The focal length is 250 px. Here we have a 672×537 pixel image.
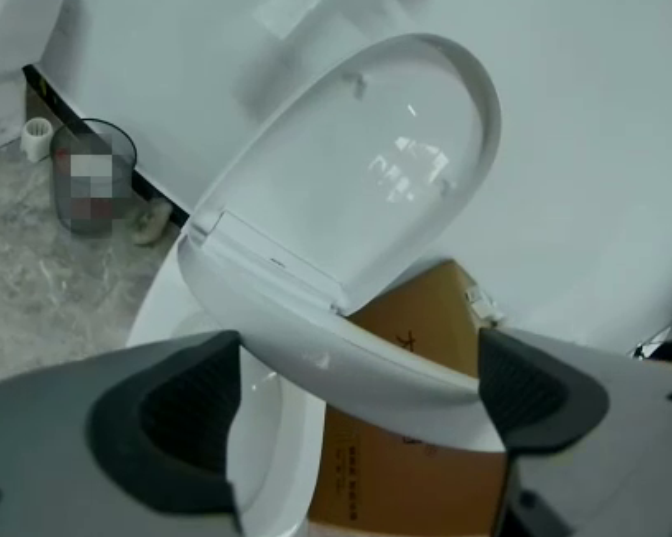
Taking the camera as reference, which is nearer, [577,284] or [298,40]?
[298,40]

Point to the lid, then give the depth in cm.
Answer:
[379, 157], 38.8 cm

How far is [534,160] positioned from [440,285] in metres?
0.497

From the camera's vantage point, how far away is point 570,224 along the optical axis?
27.01 inches

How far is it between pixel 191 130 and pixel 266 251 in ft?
1.504

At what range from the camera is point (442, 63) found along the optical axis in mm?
281

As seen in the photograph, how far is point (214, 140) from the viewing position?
606mm

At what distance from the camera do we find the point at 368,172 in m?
0.406

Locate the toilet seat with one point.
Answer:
[363, 364]

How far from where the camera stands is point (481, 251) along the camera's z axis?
2.634ft

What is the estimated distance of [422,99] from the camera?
323 mm

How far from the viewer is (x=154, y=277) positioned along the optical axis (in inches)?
28.69

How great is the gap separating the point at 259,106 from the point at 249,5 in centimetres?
24.4

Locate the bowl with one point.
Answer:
(267, 486)

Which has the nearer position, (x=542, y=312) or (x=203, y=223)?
(x=203, y=223)

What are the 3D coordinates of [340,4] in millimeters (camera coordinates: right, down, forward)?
(-7, -548, 342)

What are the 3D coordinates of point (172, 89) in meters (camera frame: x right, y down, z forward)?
(-0.459, -0.451, 0.500)

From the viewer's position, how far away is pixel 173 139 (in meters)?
0.609

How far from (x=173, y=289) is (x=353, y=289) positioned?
35.8 centimetres
